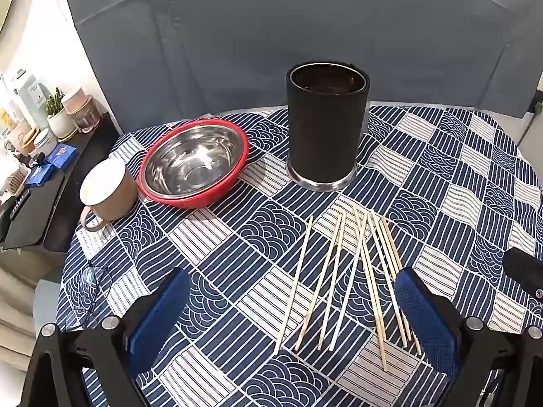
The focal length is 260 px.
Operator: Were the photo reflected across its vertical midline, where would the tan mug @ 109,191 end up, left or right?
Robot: right
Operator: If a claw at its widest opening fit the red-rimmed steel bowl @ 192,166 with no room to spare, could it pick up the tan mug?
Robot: yes
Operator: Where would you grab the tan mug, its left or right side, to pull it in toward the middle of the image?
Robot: right
